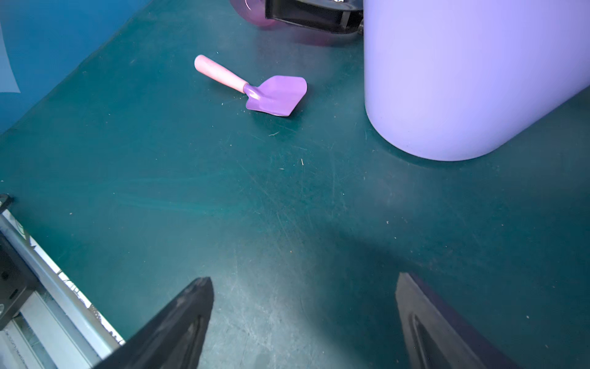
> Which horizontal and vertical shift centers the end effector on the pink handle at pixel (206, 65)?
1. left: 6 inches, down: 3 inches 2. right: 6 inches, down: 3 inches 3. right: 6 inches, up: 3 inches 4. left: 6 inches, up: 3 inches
4.
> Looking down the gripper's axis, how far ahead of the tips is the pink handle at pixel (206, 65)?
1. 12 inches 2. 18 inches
1.
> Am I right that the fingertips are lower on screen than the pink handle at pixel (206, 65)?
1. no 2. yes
2.
